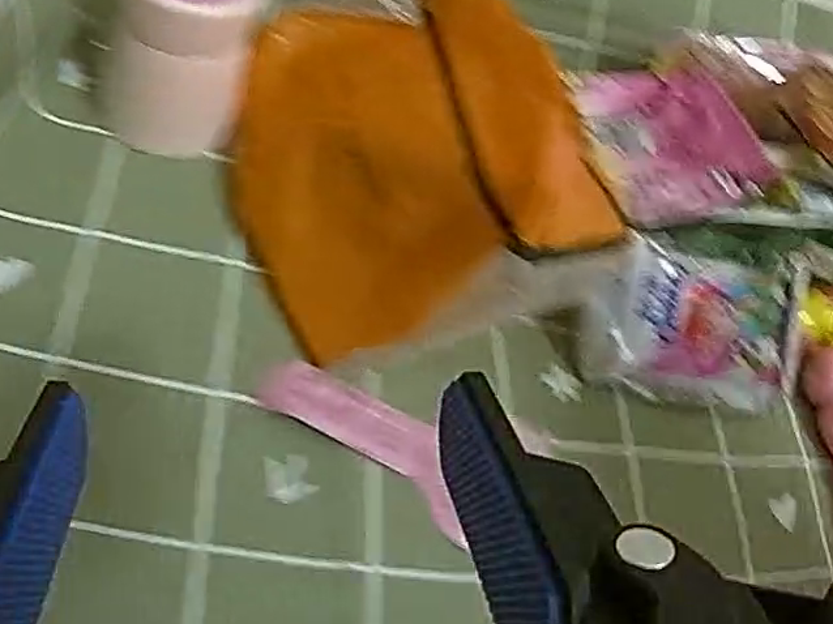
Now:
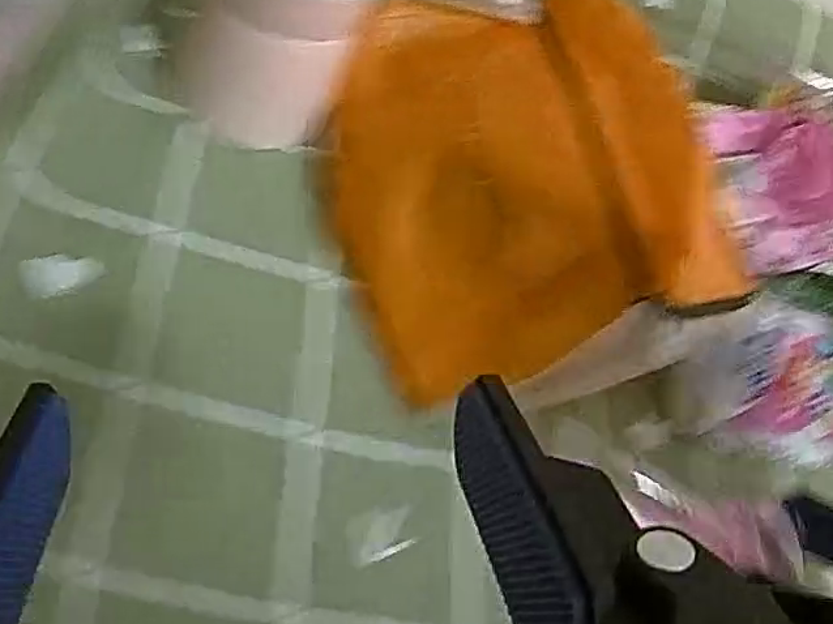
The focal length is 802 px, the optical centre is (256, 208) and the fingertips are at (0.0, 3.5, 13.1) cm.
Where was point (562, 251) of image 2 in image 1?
[431, 214]
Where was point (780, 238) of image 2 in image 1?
[669, 189]
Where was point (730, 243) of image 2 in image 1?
[608, 195]
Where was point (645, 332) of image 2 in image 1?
[513, 277]
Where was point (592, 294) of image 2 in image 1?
[462, 250]
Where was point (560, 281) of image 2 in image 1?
[433, 241]
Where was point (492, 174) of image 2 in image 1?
[370, 155]
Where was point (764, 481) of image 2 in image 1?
[693, 427]
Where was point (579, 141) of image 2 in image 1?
[452, 118]
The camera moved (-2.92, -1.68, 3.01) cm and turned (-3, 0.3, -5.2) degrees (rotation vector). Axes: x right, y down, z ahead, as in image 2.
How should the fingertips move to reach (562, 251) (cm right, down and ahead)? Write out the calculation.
Same point in image 1: (431, 214)
Lens distortion: too large to triangulate
Depth by eye ~ 19.6 cm
Right of the camera ~ 7.9 cm
Down from the camera ~ 1.1 cm
From the fingertips = (right, down, depth) - fingertips = (7.9, 1.1, 19.6) - (0.0, 3.5, 13.1) = (7.9, -2.4, 6.5) cm
Between the fingers? no
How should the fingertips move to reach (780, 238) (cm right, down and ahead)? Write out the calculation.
Same point in image 1: (669, 189)
Lens distortion: too large to triangulate
Depth by eye ~ 22.2 cm
Right of the camera ~ 17.2 cm
Down from the camera ~ 1.0 cm
From the fingertips = (right, down, depth) - fingertips = (17.2, 1.0, 22.2) - (0.0, 3.5, 13.1) = (17.2, -2.5, 9.1) cm
Between the fingers? no
